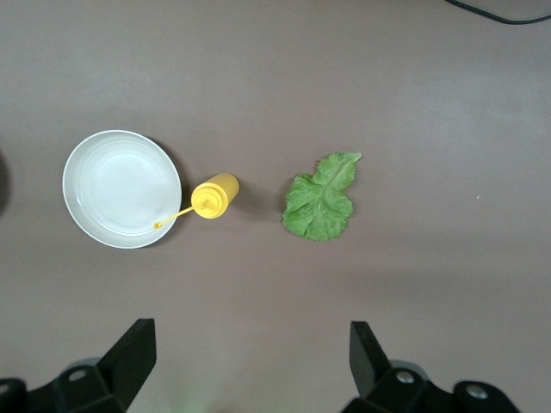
the spot at pixel (286, 130) depth (cm):
55.2
range to the spot at pixel (138, 134) (cm):
53.0
camera depth of the spot at pixel (30, 101) (cm):
54.6
the spot at pixel (275, 48) depth from viewpoint (cm):
52.5
